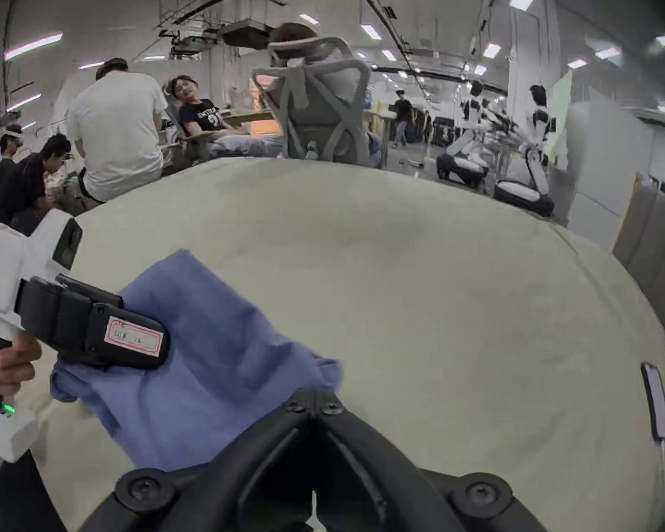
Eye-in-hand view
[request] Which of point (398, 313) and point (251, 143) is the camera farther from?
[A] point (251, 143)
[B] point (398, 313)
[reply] [A] point (251, 143)
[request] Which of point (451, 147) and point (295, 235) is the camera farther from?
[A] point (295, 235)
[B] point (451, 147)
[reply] [B] point (451, 147)
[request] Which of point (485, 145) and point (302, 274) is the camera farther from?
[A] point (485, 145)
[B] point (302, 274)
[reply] [A] point (485, 145)
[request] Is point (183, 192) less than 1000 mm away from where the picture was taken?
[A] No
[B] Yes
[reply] [B] Yes
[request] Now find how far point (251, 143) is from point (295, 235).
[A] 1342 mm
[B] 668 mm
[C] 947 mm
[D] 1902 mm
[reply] [A] 1342 mm
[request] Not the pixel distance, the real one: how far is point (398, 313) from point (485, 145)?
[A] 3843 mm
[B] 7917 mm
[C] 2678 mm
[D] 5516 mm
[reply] [A] 3843 mm
